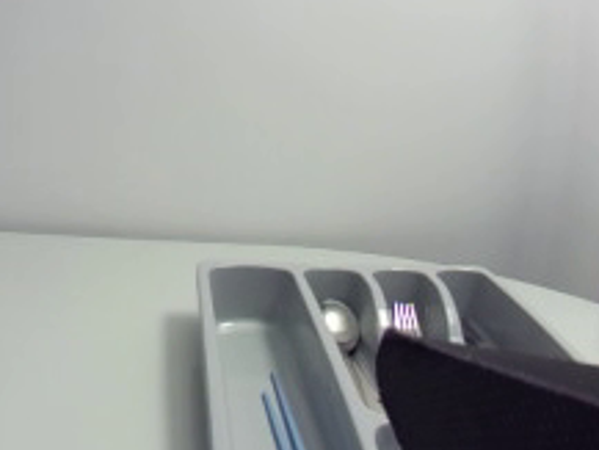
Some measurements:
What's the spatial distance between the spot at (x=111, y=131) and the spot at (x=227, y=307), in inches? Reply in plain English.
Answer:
It's about 12.7 inches.
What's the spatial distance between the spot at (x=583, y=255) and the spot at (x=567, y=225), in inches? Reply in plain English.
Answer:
It's about 2.7 inches.
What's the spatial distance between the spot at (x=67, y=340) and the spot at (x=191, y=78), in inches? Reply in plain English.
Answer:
It's about 15.3 inches.
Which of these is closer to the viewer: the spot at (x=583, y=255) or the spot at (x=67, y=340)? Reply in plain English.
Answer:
Closer: the spot at (x=67, y=340)
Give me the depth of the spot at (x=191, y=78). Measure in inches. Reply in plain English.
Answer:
I'd say 29.9 inches.
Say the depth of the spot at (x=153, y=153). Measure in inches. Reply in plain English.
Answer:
That's 30.6 inches.
